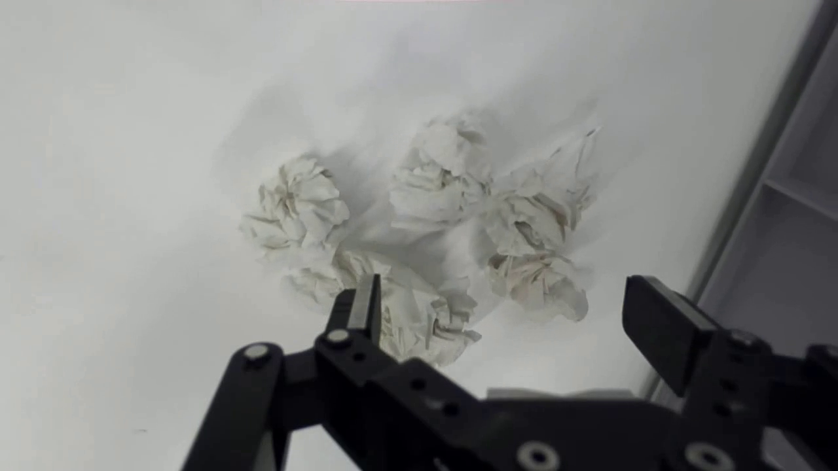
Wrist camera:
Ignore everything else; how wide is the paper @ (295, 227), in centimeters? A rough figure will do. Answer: About 4 cm across.
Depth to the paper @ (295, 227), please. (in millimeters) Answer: I'd say 180 mm.
